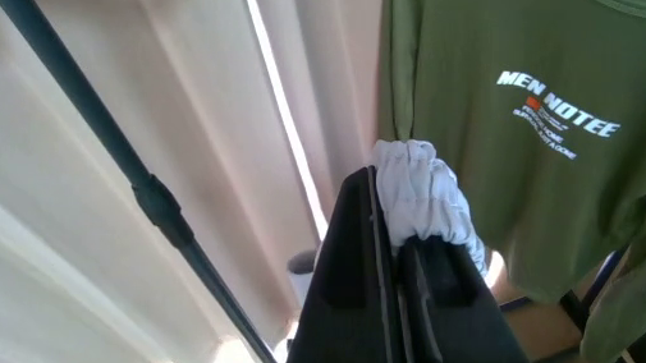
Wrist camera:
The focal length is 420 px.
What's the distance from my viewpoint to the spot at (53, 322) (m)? Close to 0.796 meters.
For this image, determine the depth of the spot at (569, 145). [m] I'd say 0.476 meters.
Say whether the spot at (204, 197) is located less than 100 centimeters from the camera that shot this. yes
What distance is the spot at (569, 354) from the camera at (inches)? Estimated at 39.2 inches.
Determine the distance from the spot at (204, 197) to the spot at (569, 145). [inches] About 21.3 inches, straight-line.
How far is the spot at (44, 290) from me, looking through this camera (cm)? Roughly 74.7 centimeters from the viewpoint.
